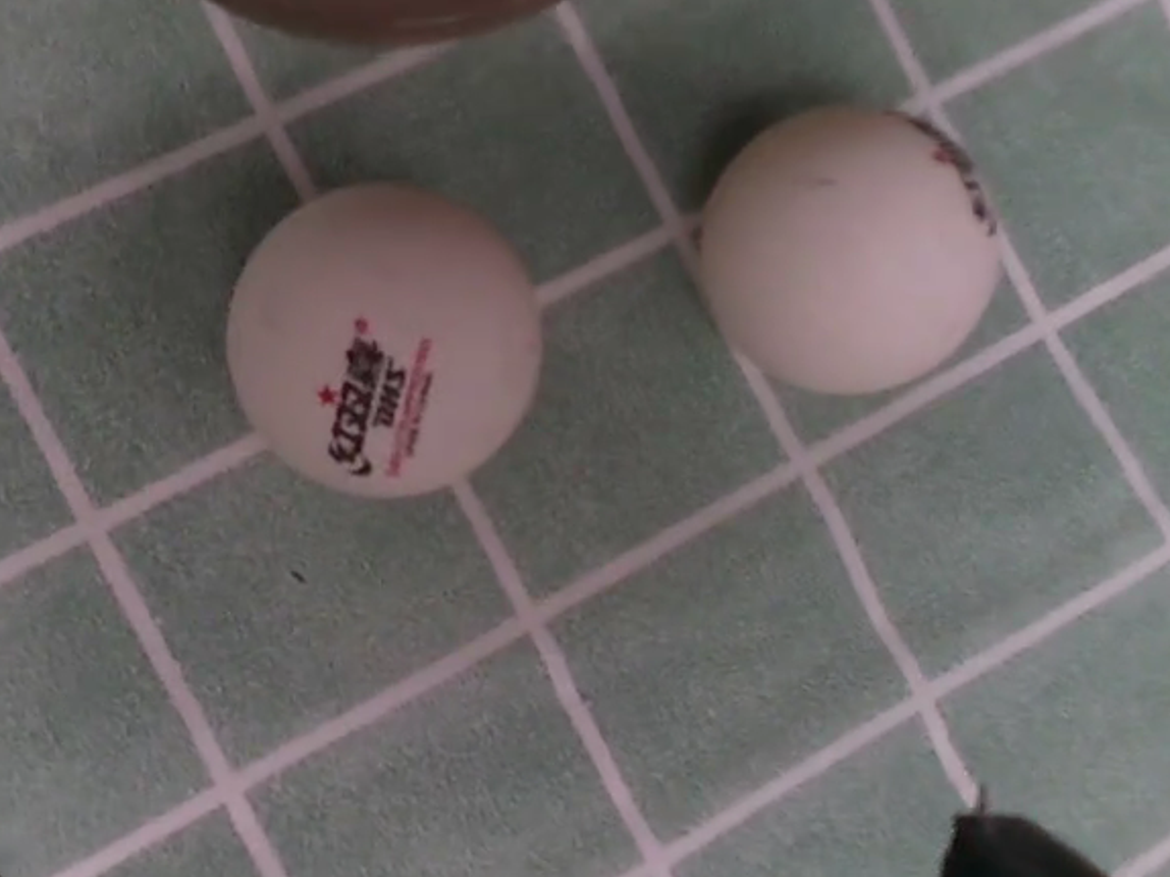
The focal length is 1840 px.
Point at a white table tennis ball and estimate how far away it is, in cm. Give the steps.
Position in the image: (386, 329)
Endpoints: (242, 271), (525, 412)
Size in pixels = sqrt((525 - 242)**2 + (412 - 271)**2) = 316 px
Real size ~ 3.9 cm
Distance from the camera = focal length * real size / size in pixels = 1840 * 3.9 / 316 = 22.7 cm
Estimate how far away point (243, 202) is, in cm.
25.3
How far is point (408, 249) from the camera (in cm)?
21.9
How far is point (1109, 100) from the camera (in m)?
0.292
